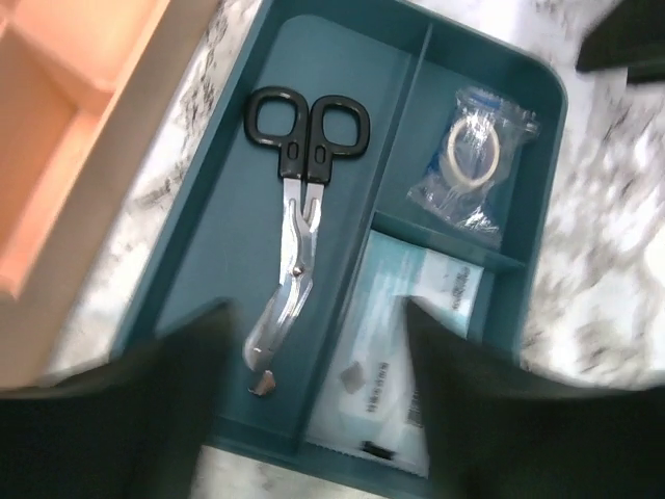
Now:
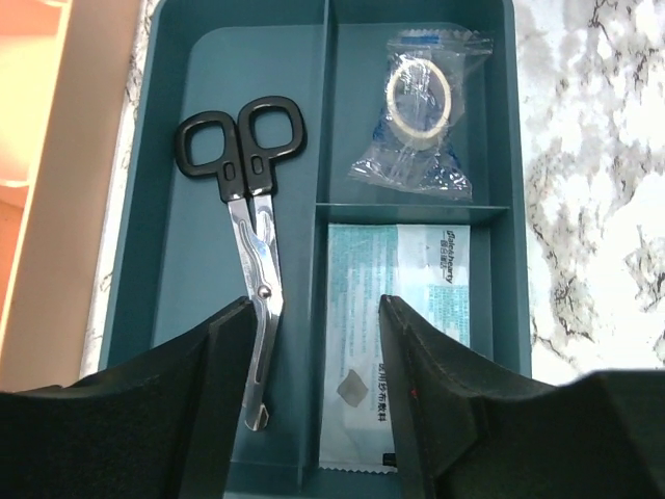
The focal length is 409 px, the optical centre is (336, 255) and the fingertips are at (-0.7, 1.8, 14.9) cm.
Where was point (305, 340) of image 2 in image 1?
[322, 324]
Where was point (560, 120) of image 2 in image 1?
[563, 204]
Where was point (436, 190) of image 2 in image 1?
[472, 232]
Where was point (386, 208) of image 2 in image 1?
[421, 230]
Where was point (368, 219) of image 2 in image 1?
[404, 236]
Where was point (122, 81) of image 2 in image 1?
[205, 20]
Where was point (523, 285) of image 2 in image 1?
[516, 328]
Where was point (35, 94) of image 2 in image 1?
out of view
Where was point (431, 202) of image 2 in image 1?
[462, 239]
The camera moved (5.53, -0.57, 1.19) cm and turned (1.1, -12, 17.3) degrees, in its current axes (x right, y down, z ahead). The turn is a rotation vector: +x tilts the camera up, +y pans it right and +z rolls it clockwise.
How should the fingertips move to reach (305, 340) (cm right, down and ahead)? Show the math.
Same point in image 1: (322, 324)
Lens distortion: small
With the camera's turn undone = (322, 324) rotated by (-1.1, 12, -17.3) degrees = (430, 321)
Shift in x = 430 − 305 = 125 px
Pixels from centre = 430 − 336 = 94 px
Depth = (focal length × move right − pixels from centre × move ahead) ÷ shift = (409 × 5.53 − 94 × 1.19) ÷ 125 = (2261.77 − 111.86) ÷ 125 = 2149.91 ÷ 125 = 17.2 cm
Right of the camera = (x − centre x) × depth ÷ focal length = (305 − 336) × 17.2 ÷ 409 = -1.3 cm
Down from the camera = (y − centre y) × depth ÷ focal length = (340 − 255) × 17.2 ÷ 409 = 3.6 cm
Offset = (right, down, depth) − fingertips = (-1.3, 3.6, 17.2) − (-0.7, 1.8, 14.9) = (-0.6, 1.8, 2.3) cm
Between the fingers? no
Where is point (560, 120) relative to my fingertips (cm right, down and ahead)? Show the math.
Same point in image 1: (563, 204)
Lens distortion: small
With the camera's turn undone = (563, 204) rotated by (-1.1, 12, -17.3) degrees = (659, 116)
Shift in x = 659 − 560 = 99 px
Pixels from centre = 659 − 336 = 323 px
Depth = (focal length × move right − pixels from centre × move ahead) ÷ shift = (409 × 5.53 − 323 × 1.19) ÷ 99 = (2261.77 − 384.37) ÷ 99 = 1877.4 ÷ 99 = 19.0 cm
Right of the camera ≈ 10.6 cm
Down from the camera ≈ -6.3 cm
Offset = (right, down, depth) − fingertips = (10.6, -6.3, 19.0) − (-0.7, 1.8, 14.9) = (11.3, -8.1, 4.1) cm
Between the fingers? no
